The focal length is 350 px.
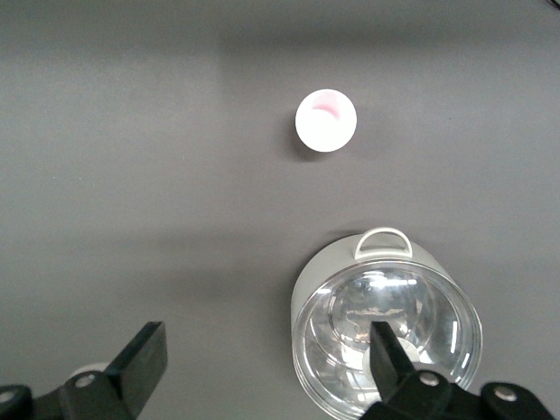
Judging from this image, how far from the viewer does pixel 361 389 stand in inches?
19.65

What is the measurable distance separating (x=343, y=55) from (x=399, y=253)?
0.29 m

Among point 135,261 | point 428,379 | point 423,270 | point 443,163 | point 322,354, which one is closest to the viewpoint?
point 428,379

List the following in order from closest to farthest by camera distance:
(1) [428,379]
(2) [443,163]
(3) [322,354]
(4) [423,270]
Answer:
(1) [428,379] < (4) [423,270] < (3) [322,354] < (2) [443,163]

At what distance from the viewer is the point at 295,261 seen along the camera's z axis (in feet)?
1.86

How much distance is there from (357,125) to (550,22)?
299 mm

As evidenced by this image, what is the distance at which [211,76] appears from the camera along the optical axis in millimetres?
518

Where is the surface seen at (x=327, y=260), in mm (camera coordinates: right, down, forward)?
(66, 70, 485)

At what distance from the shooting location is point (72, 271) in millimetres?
589

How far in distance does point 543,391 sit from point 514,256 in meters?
0.25

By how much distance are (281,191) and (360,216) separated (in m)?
0.13

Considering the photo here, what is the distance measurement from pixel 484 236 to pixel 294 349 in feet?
1.14

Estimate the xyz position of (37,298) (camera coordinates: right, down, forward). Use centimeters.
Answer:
(-41.8, 15.3, 60.2)

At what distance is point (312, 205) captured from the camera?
21.58 inches

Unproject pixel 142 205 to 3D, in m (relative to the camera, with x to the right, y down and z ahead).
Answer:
(-0.220, -0.007, 0.561)

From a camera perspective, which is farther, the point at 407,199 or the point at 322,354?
the point at 407,199

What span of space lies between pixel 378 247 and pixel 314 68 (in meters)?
0.27

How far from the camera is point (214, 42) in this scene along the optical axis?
509mm

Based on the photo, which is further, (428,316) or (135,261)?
(135,261)

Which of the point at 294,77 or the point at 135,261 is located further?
the point at 135,261

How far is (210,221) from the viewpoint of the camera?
561 millimetres

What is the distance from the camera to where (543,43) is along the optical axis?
0.49 m

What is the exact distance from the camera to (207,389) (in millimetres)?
623
